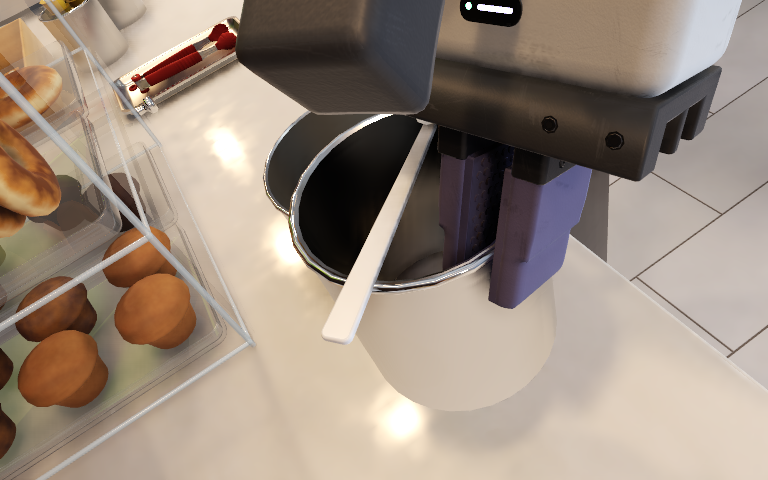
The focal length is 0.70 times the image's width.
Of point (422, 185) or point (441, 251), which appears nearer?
point (422, 185)

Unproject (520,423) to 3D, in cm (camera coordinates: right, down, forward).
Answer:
(10.1, 13.6, 40.5)

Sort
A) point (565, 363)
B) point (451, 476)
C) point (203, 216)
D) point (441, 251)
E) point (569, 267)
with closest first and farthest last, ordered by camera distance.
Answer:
point (441, 251), point (451, 476), point (565, 363), point (569, 267), point (203, 216)

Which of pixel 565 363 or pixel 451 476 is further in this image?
pixel 565 363

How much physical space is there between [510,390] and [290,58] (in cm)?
22.5

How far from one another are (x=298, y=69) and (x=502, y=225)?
11.5 centimetres

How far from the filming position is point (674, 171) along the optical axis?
5.398 ft

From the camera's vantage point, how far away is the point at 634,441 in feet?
1.231

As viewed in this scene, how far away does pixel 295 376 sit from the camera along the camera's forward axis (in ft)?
1.595

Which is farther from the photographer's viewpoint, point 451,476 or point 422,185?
point 451,476

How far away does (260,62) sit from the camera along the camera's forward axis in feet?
0.258

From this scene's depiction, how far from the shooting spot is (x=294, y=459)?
43.7cm

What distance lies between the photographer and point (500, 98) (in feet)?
0.503

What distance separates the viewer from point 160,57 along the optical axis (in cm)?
96.1

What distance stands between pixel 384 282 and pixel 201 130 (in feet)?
2.241

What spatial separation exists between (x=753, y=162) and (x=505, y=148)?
5.731 ft

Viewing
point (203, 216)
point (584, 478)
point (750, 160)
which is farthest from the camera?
point (750, 160)

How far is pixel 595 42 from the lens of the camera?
0.129 m

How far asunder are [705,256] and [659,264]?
114mm

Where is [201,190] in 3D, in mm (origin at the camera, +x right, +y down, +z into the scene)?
(-235, -64, 704)

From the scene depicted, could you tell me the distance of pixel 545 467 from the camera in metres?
0.381

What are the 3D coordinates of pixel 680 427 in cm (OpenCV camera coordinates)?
(20.2, 12.8, 37.2)

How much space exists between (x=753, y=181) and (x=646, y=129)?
68.09 inches
